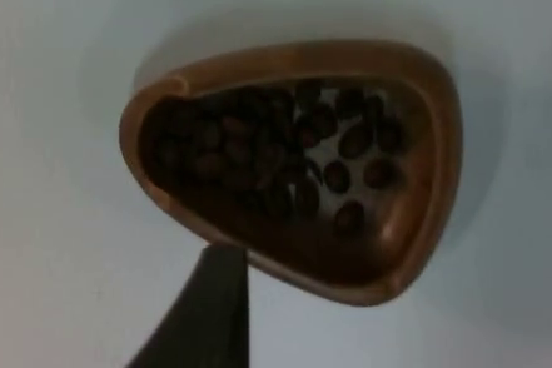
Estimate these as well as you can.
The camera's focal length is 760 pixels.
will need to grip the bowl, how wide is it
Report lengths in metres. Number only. 0.089
